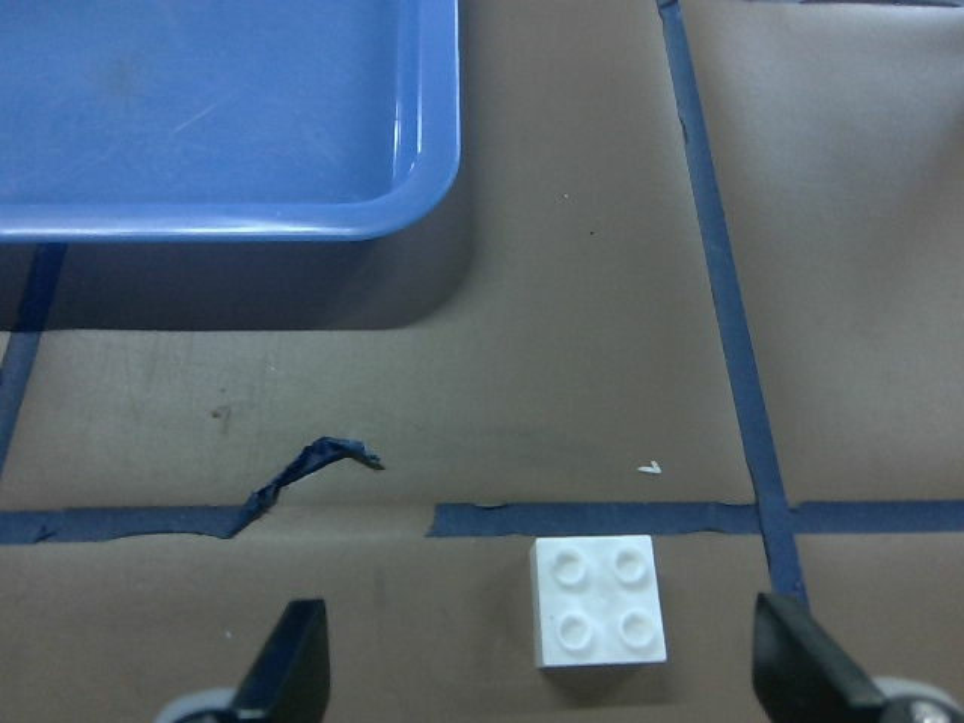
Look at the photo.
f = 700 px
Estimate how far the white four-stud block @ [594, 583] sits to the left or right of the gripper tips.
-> 0.6 inches to the right.
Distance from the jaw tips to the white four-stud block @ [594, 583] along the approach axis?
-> 0.8 inches.
